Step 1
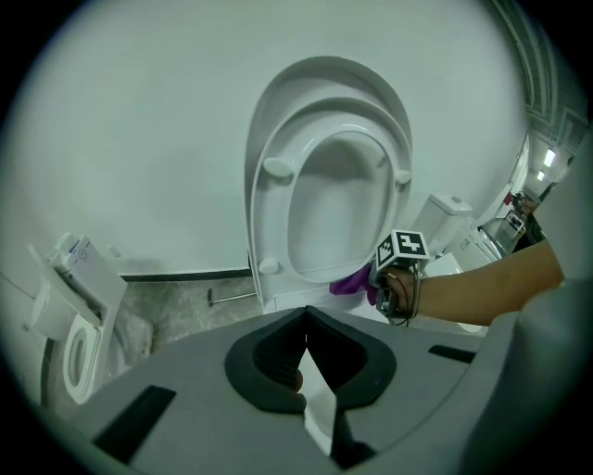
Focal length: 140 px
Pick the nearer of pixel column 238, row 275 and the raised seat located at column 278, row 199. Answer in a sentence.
That's the raised seat located at column 278, row 199.
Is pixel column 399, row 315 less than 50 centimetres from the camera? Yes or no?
yes
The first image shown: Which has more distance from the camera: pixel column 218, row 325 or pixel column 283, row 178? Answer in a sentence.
The more distant is pixel column 218, row 325.
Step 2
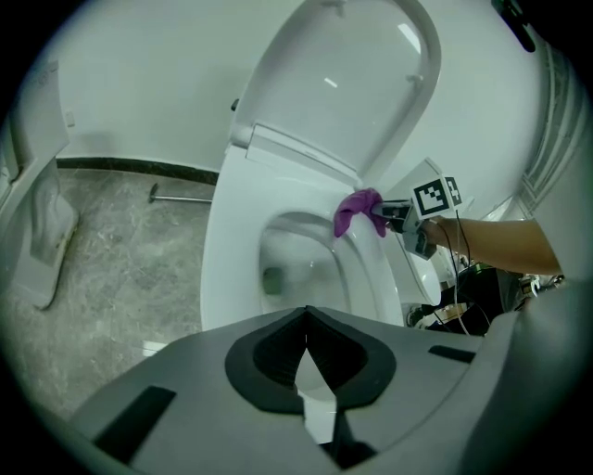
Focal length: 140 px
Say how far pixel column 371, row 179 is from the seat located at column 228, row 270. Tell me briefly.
Close to 44 centimetres.
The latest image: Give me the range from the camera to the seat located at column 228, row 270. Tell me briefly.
15 centimetres.
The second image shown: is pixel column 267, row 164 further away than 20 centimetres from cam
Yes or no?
yes
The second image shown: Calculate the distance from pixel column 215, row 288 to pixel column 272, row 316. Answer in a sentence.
They're about 8 centimetres apart.
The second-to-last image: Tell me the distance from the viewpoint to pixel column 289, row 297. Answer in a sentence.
The depth is 39 centimetres.
